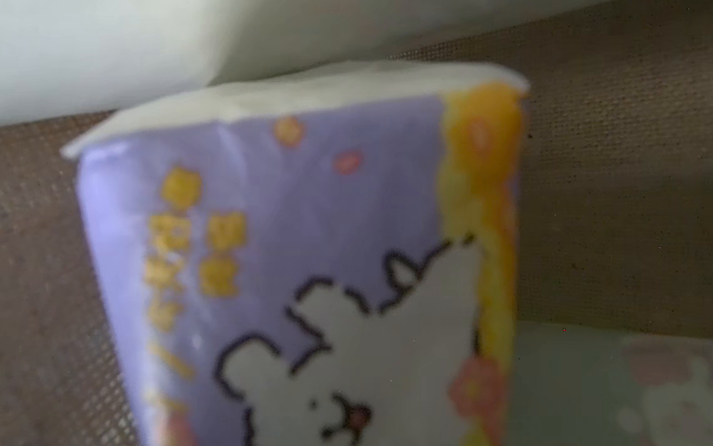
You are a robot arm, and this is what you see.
Give the depth of the spot at (89, 172) relative to the camera. Reply in plain English.
About 5 centimeters from the camera.
Depth of the spot at (222, 441) from the viewer? Reply in plain English.
6 centimeters.
Give me the range from the camera to the spot at (111, 290). Reply in plain English.
6 centimeters from the camera.
what's the real distance the spot at (86, 164) to the spot at (228, 401)
Reply in plain English.
About 3 centimeters apart.
Depth reading at the spot at (86, 164)? Reply in plain English.
Its depth is about 5 centimeters.
